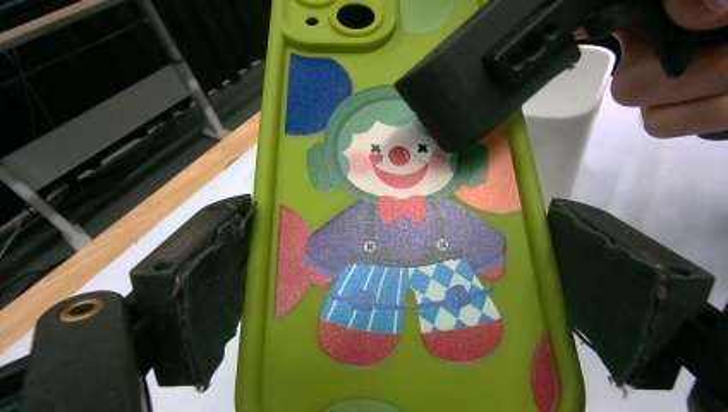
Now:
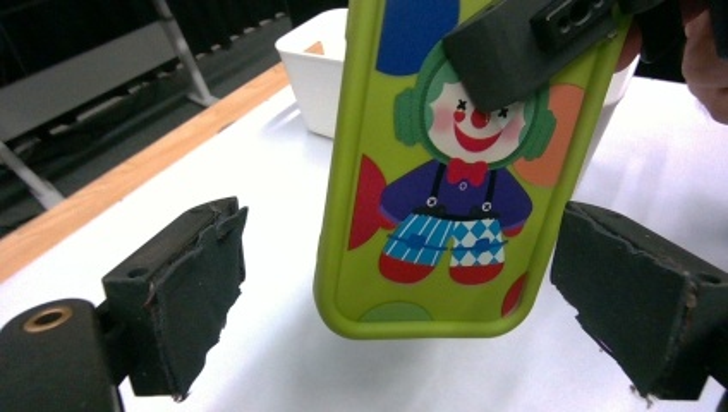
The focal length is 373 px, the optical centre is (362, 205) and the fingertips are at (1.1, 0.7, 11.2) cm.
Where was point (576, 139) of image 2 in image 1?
[518, 160]
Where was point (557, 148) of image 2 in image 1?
[501, 170]
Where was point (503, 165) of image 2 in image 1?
[444, 196]
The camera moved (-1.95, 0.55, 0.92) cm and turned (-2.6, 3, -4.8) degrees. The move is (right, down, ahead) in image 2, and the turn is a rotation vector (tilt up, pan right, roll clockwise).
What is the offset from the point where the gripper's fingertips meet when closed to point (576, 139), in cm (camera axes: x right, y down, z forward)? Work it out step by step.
In image 1: (518, 160)
Lens distortion: small
Without the rotation = (518, 160) rotated by (2.6, -3, 4.8) degrees = (500, 156)
Shift in x = 500 - 576 = -76 px
Pixels from centre = 500 - 362 = 138 px
Depth = (focal length * move right - pixels from centre * move ahead) / shift = (373 * (-1.95) - 138 * 0.92) / (-76) = (-727.35 - 126.96) / (-76) = -854.31 / (-76) = 11.2 cm
Right of the camera = (x - centre x) * depth / focal length = (576 - 362) * 11.2 / 373 = 6.4 cm
Down from the camera = (y - centre y) * depth / focal length = (139 - 205) * 11.2 / 373 = -2.0 cm
From the fingertips = (right, down, depth) - fingertips = (6.4, -2.0, 11.2) - (1.1, 0.7, 11.2) = (5.3, -2.7, 0.0) cm
Between the fingers? no
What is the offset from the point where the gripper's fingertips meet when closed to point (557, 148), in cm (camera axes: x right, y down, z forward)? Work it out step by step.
In image 1: (501, 170)
Lens distortion: small
Without the rotation = (501, 170) rotated by (2.6, -3, 4.8) degrees = (483, 164)
Shift in x = 483 - 557 = -74 px
Pixels from centre = 483 - 362 = 121 px
Depth = (focal length * move right - pixels from centre * move ahead) / shift = (373 * (-1.95) - 121 * 0.92) / (-74) = (-727.35 - 111.32) / (-74) = -838.67 / (-74) = 11.3 cm
Right of the camera = (x - centre x) * depth / focal length = (557 - 362) * 11.3 / 373 = 5.9 cm
Down from the camera = (y - centre y) * depth / focal length = (148 - 205) * 11.3 / 373 = -1.7 cm
From the fingertips = (right, down, depth) - fingertips = (5.9, -1.7, 11.3) - (1.1, 0.7, 11.2) = (4.8, -2.4, 0.1) cm
Between the fingers? no
